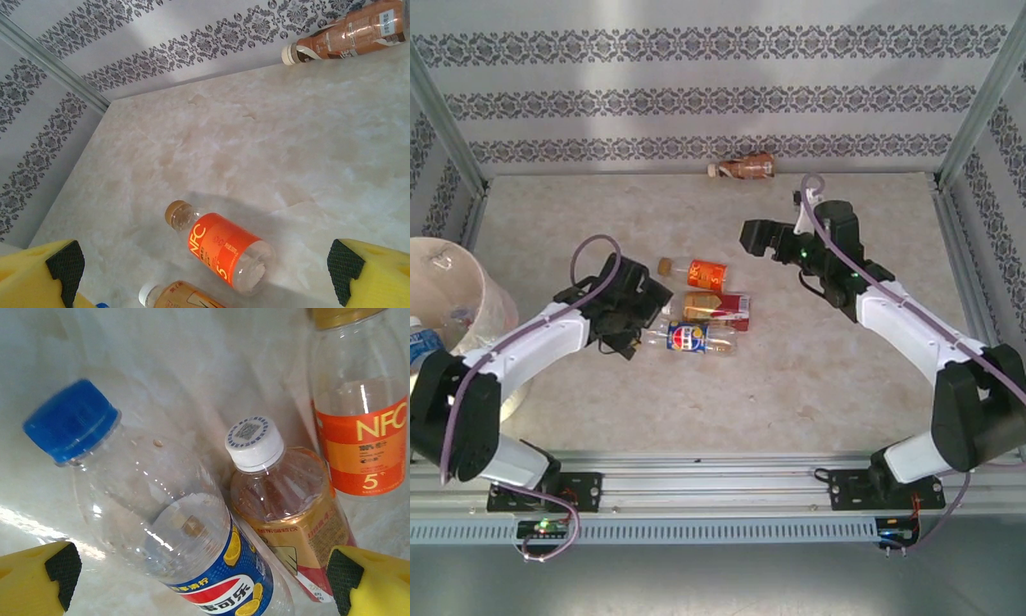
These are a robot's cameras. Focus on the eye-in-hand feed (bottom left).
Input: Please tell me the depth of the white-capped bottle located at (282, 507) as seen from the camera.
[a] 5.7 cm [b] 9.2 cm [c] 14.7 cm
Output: [c]
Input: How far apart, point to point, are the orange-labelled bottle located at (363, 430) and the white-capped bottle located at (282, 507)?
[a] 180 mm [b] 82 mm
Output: [b]
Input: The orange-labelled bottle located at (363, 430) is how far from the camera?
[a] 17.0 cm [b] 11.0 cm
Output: [a]
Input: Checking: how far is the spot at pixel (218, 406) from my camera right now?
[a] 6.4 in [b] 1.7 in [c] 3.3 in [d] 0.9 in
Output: [a]
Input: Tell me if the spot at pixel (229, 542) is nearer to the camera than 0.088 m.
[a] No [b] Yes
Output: [a]
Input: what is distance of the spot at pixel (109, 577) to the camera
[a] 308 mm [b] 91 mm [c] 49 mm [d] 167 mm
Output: [d]
